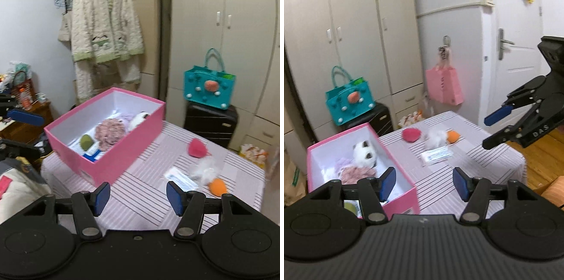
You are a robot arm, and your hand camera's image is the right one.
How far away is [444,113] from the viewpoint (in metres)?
0.695

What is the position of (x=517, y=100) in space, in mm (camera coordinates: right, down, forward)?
(151, -62, 223)

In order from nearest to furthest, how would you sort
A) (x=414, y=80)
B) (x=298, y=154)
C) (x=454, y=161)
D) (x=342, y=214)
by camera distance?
1. (x=342, y=214)
2. (x=454, y=161)
3. (x=298, y=154)
4. (x=414, y=80)

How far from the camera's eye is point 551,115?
0.439 feet

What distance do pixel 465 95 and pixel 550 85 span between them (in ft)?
3.171

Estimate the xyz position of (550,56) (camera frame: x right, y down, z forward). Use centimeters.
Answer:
(17.3, -11.1, 14.5)

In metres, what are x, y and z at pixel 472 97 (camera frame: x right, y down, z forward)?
(0.333, -0.289, 1.054)

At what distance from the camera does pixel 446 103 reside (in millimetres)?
1304

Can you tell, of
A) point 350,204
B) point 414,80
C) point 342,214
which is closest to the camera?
point 342,214

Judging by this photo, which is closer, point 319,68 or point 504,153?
point 504,153

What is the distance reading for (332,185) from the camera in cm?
8.4

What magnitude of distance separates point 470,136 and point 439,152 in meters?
0.155

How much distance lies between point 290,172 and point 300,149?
266 mm

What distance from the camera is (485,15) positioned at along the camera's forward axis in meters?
0.675

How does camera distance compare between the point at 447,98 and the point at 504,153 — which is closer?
the point at 504,153

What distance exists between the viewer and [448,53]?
1005 millimetres

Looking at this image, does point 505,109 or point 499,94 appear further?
point 499,94

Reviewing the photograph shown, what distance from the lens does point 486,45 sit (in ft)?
2.594

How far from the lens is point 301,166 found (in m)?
1.090

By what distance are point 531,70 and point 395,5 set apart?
1.321m

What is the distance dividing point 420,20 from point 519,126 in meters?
1.385

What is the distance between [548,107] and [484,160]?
0.328 metres

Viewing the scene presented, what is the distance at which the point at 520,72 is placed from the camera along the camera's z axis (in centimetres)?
108.5
